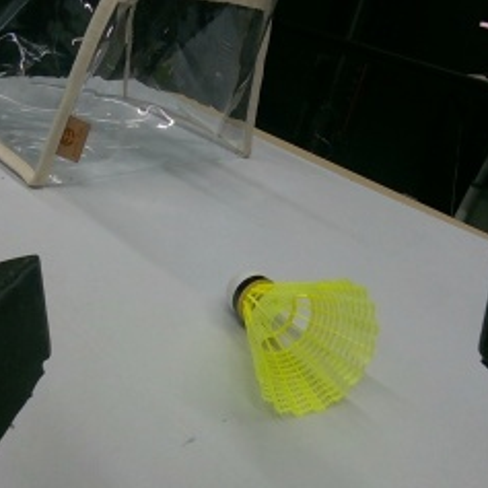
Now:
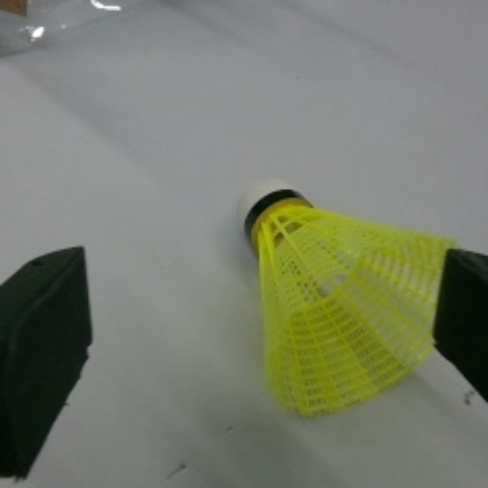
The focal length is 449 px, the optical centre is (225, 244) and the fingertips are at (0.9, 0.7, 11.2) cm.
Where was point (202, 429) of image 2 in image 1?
[204, 420]
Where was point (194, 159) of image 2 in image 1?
[191, 265]
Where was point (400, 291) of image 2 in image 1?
[336, 340]
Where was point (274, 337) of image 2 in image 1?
[256, 363]
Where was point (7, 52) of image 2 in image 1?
[54, 184]
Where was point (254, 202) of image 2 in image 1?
[237, 285]
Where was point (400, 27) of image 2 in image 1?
[331, 207]
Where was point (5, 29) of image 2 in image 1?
[57, 169]
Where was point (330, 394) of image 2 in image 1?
[293, 406]
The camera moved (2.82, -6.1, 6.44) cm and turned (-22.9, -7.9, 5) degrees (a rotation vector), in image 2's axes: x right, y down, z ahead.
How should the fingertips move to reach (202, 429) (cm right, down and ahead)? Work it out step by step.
Match in image 1: (204, 420)
Lens distortion: small
With the camera's turn undone = (204, 420) rotated by (22.9, 7.9, -5) degrees = (273, 231)
Parallax in y = 231 - 429 = -198 px
Pixels from centre = 231 - 244 = -13 px
Depth = (focal length * move down - pixels from centre * move ahead) / parallax = (449 * (-6.1) - (-13) * 6.44) / (-198) = (-2738.9 - (-83.72)) / (-198) = -2655.18 / (-198) = 13.4 cm
Right of the camera = (x - centre x) * depth / focal length = (202 - 225) * 13.4 / 449 = -0.7 cm
Down from the camera = (y - centre y) * depth / focal length = (429 - 244) * 13.4 / 449 = 5.5 cm
Offset = (right, down, depth) - fingertips = (-0.7, 5.5, 13.4) - (0.9, 0.7, 11.2) = (-1.6, 4.8, 2.2) cm
Between the fingers? no
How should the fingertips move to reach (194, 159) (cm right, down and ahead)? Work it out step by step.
Match in image 1: (191, 265)
Lens distortion: small
With the camera's turn undone = (191, 265) rotated by (22.9, 7.9, -5) degrees = (247, 79)
Parallax in y = 79 - 159 = -80 px
Pixels from centre = 79 - 244 = -165 px
Depth = (focal length * move down - pixels from centre * move ahead) / parallax = (449 * (-6.1) - (-165) * 6.44) / (-80) = (-2738.9 - (-1062.6)) / (-80) = -1676.3 / (-80) = 21.0 cm
Right of the camera = (x - centre x) * depth / focal length = (194 - 225) * 21.0 / 449 = -1.4 cm
Down from the camera = (y - centre y) * depth / focal length = (159 - 244) * 21.0 / 449 = -4.0 cm
Offset = (right, down, depth) - fingertips = (-1.4, -4.0, 21.0) - (0.9, 0.7, 11.2) = (-2.3, -4.7, 9.8) cm
Between the fingers? no
